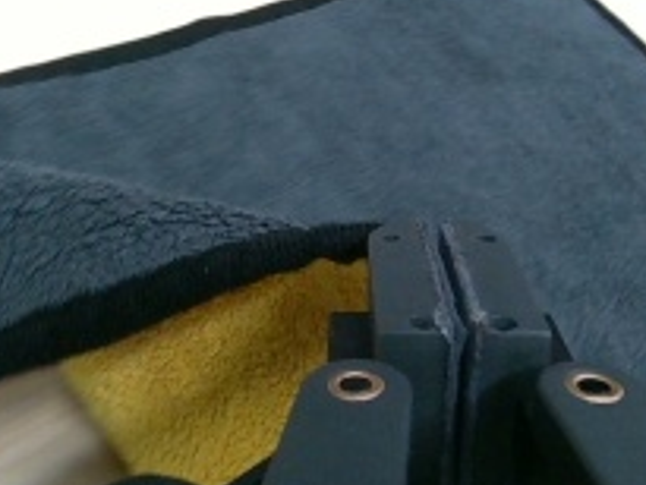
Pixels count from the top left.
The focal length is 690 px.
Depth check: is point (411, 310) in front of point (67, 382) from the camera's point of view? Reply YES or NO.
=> YES.
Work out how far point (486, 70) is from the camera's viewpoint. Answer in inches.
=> 11
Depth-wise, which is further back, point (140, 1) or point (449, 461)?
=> point (140, 1)
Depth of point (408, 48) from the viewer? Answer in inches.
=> 11
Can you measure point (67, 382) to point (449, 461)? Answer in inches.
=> 4
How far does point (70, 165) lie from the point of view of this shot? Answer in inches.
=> 8
